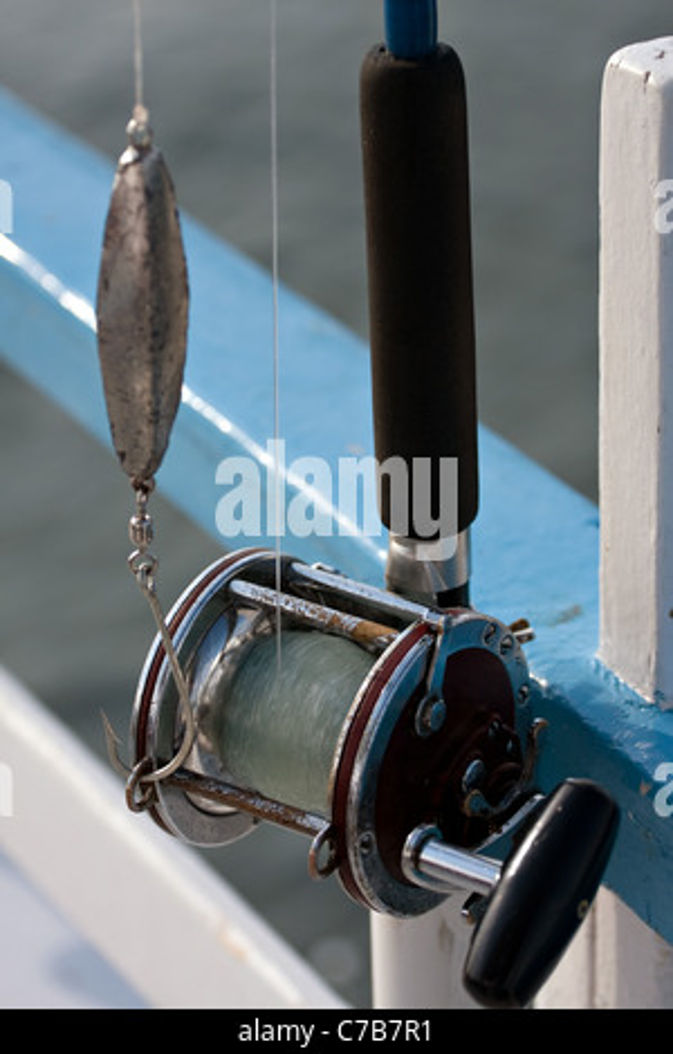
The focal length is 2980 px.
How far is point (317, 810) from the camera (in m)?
0.99
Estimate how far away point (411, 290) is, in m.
0.97
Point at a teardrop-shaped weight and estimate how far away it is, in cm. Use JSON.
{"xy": [142, 312], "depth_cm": 82.9}
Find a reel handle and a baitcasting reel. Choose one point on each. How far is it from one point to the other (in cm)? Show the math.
Reel handle: pixel (541, 895), depth ≈ 91.6 cm
Baitcasting reel: pixel (373, 756), depth ≈ 95.3 cm
Difference across the image ≈ 6.5 cm
Depth difference = 95.3 − 91.6 = 3.7 cm
Distance = √(difference across the image² + depth difference²) = √(6.5² + 3.7²) = 7.5 cm
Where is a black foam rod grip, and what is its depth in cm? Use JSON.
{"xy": [420, 283], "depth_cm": 96.4}
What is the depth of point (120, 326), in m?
0.83
